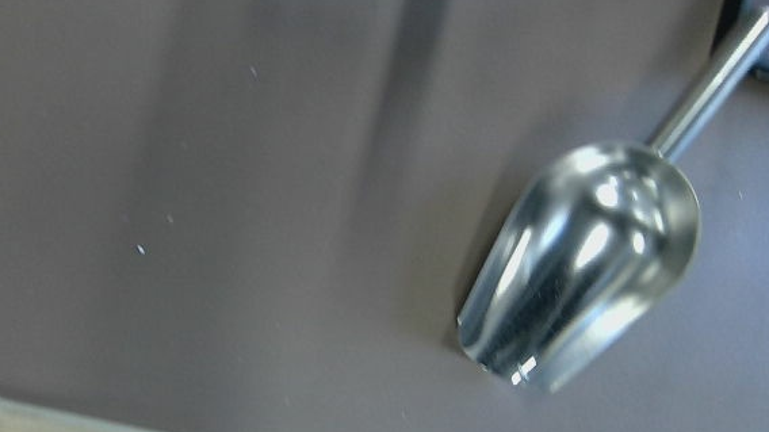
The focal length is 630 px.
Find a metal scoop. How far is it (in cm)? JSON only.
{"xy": [600, 236], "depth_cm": 34.5}
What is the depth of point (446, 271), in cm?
36.3
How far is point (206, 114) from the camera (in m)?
0.352
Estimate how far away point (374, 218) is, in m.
0.360
